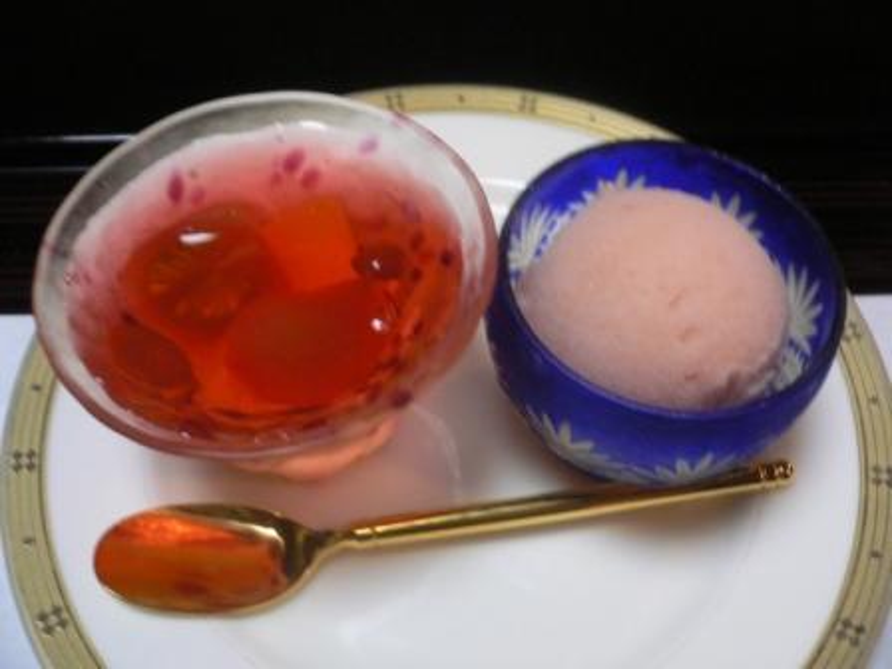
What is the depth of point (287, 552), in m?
0.20
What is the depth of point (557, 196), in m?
0.20
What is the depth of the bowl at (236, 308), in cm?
21.2
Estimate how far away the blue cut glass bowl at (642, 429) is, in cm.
21.9
